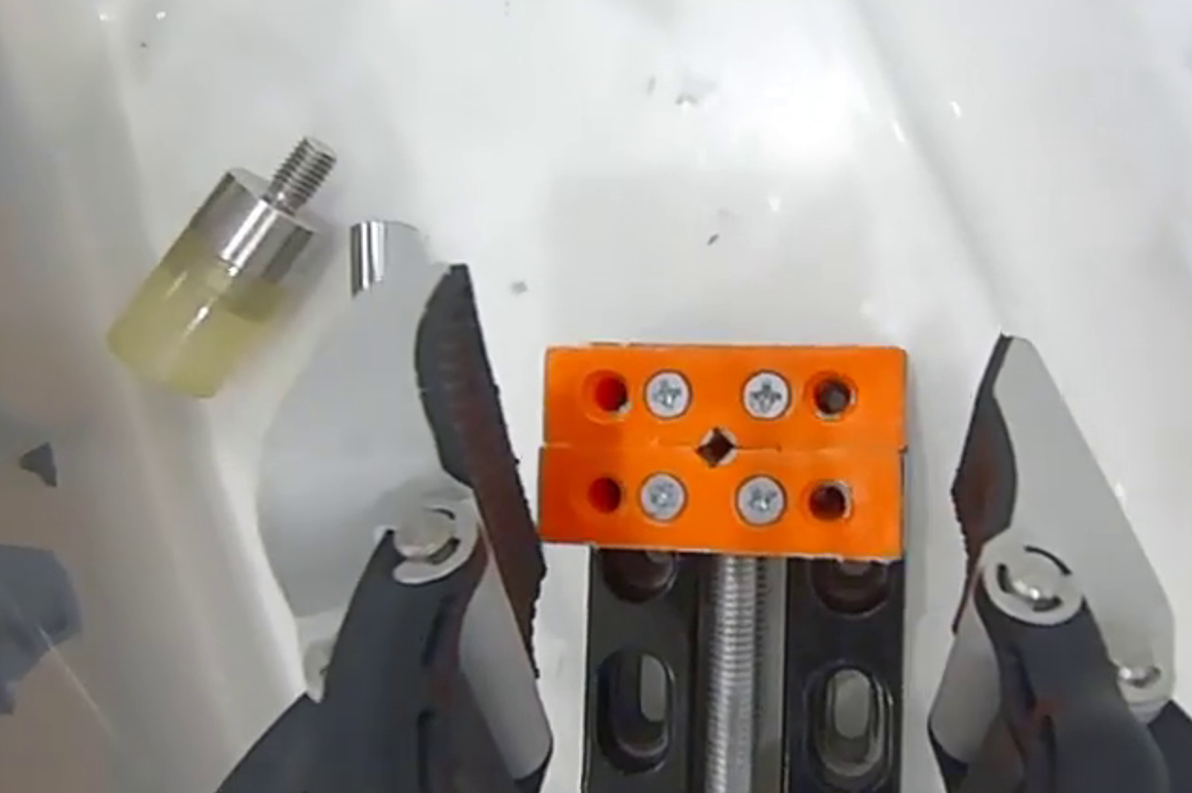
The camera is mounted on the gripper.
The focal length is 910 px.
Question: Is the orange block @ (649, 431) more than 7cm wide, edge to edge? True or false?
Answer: false

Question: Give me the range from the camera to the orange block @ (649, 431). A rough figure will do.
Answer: about 5in

